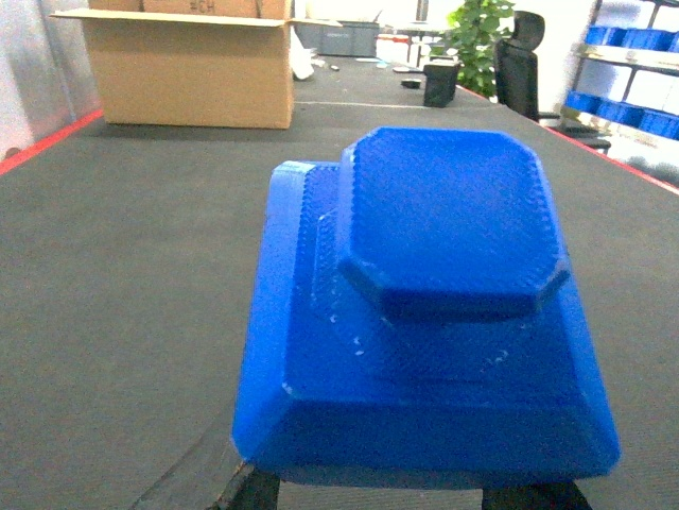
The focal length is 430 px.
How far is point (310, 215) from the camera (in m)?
0.069
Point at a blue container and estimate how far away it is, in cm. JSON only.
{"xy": [418, 355], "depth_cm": 6.1}
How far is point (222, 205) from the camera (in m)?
0.693
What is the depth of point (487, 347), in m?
0.062
